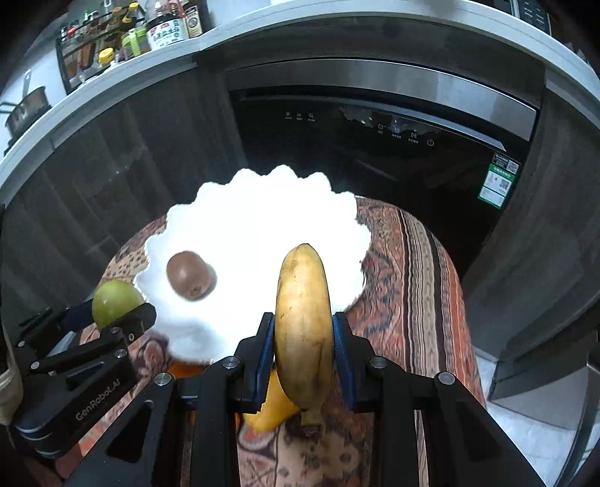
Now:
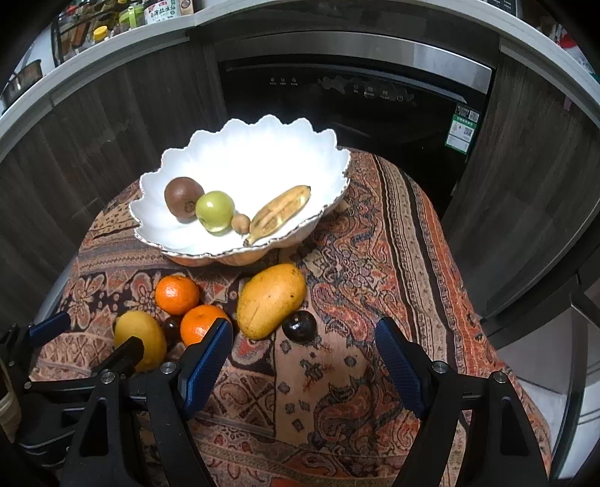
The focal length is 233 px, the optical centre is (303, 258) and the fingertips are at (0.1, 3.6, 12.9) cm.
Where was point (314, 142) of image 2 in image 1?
[331, 202]
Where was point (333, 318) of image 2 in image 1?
[334, 419]
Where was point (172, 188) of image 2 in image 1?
[174, 267]
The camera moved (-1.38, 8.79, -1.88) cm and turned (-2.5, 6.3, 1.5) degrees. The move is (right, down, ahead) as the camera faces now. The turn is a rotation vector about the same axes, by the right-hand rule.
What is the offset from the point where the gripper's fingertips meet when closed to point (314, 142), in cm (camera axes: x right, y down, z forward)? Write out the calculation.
Same point in image 1: (331, 202)
Lens distortion: too large to triangulate
Depth ≈ 30.5 cm
Right of the camera ≈ 1.7 cm
Down from the camera ≈ -16.6 cm
Offset = (right, down, depth) − fingertips = (1.7, -16.6, 30.5) − (0.1, 3.6, 12.9) = (1.6, -20.2, 17.6) cm
If I closed now, would that point be between the fingertips? no
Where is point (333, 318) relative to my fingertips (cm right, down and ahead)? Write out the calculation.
Same point in image 1: (334, 419)
Lens distortion: too large to triangulate
Depth ≈ 20.5 cm
Right of the camera ≈ 2.7 cm
Down from the camera ≈ 5.5 cm
Offset = (right, down, depth) − fingertips = (2.7, 5.5, 20.5) − (0.1, 3.6, 12.9) = (2.6, 1.9, 7.6) cm
If I closed now, would that point be between the fingertips? no
